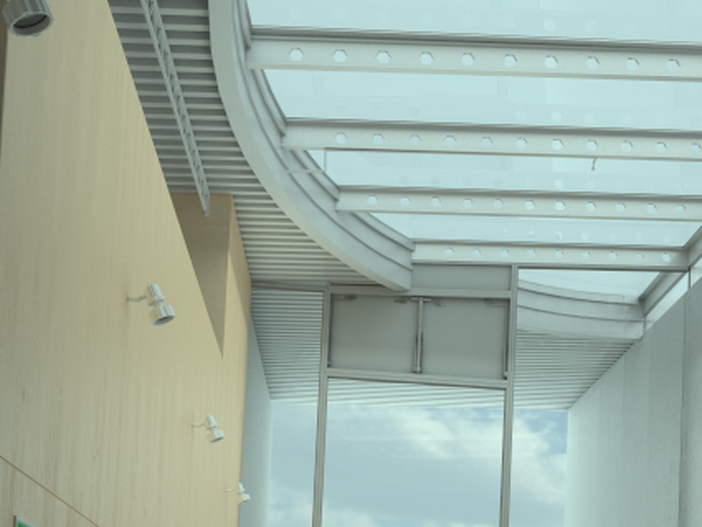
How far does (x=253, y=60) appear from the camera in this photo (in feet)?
34.8

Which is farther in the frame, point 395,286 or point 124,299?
point 395,286

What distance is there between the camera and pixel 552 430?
15.1 m

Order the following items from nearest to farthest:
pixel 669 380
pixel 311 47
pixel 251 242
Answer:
pixel 311 47 → pixel 251 242 → pixel 669 380

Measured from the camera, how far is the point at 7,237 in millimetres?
4469

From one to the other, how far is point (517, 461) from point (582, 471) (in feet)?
2.33

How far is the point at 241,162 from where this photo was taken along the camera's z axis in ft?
39.0

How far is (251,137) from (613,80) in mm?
2797

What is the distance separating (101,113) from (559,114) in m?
6.53

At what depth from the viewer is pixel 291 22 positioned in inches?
413

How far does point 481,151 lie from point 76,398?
7155 mm

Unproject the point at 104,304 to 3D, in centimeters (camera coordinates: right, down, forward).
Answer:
(-102, 19, 621)

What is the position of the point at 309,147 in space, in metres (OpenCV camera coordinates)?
(-0.32, -0.90, 12.25)

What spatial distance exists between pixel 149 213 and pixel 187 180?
4.78 metres

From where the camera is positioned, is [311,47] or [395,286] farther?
[395,286]

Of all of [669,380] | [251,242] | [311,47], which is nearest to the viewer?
[311,47]

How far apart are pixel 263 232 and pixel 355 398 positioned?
2306 mm

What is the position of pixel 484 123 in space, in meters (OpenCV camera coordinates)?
(1.13, -1.13, 12.23)

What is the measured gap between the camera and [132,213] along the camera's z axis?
6969mm

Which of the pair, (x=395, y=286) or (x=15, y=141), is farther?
(x=395, y=286)

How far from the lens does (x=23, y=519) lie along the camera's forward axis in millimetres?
4626

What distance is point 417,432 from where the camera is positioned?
15023 mm

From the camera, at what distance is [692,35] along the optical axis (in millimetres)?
10511
